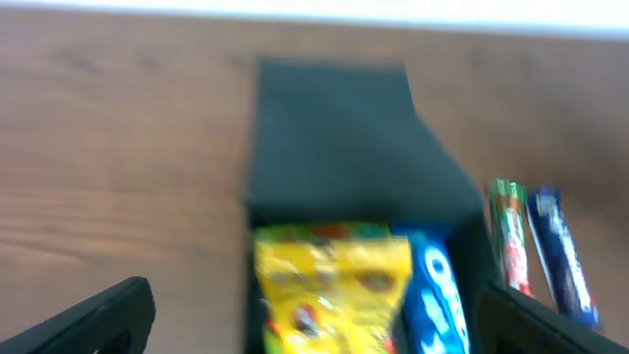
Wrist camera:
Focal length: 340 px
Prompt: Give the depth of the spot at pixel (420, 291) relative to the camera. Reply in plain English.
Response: The spot at pixel (420, 291) sits about 282 millimeters away.

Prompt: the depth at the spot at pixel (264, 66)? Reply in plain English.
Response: Its depth is about 430 millimeters.

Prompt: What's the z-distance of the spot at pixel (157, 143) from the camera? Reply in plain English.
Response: Estimated at 358 millimeters.

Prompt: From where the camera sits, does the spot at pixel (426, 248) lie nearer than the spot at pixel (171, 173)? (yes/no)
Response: Yes.

